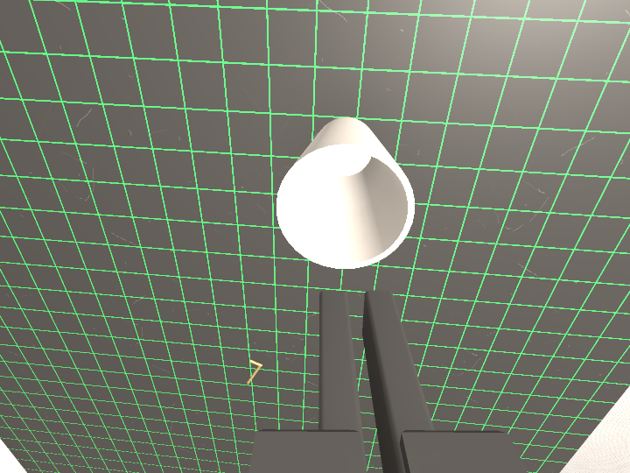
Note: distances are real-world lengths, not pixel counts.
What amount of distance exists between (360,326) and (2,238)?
361mm

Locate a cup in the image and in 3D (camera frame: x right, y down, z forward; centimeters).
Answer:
(345, 199), at (2.1, -2.6, 23.1)

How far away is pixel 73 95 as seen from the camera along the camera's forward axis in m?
0.250

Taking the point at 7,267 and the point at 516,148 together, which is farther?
the point at 7,267

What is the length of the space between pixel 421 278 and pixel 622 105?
0.610 ft

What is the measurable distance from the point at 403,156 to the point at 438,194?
4.3cm

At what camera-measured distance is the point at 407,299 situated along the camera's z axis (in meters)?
0.322

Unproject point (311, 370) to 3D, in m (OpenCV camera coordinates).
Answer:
(-0.004, 0.154, 0.386)

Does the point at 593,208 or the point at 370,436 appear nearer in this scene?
the point at 593,208

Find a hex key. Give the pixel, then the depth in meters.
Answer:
[255, 371], 0.390 meters

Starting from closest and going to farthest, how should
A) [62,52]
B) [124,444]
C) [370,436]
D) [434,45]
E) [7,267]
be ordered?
[434,45] < [62,52] < [7,267] < [370,436] < [124,444]

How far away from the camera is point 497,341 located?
33.9 cm

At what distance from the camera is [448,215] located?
275 millimetres

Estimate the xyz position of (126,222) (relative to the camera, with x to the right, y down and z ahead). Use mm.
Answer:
(-170, -12, 304)

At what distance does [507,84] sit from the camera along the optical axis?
8.81 inches

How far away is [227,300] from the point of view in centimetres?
34.2

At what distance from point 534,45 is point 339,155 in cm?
13.9

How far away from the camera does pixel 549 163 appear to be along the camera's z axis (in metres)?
0.247

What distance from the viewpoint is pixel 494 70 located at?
0.220 metres
